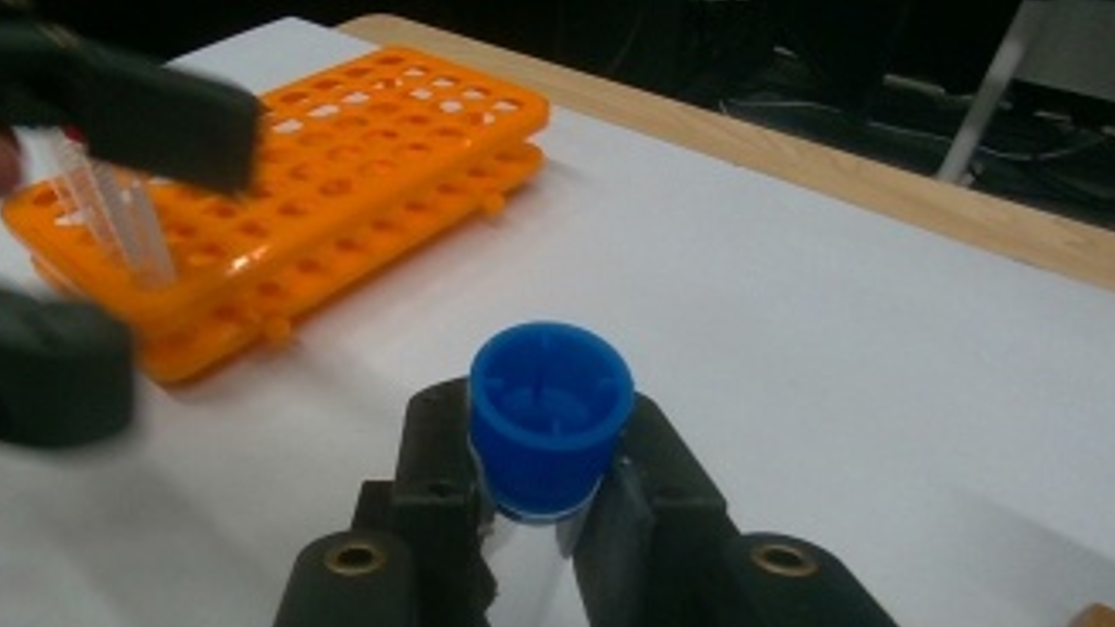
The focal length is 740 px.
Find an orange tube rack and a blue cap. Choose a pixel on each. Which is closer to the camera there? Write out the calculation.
Orange tube rack: pixel (363, 158), depth ≈ 34.3 cm
Blue cap: pixel (550, 403), depth ≈ 8.8 cm
Compare the depths: 8.8 < 34.3
Closer to the camera: blue cap
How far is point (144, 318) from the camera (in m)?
0.267
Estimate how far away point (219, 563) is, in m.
0.247
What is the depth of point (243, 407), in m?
0.297
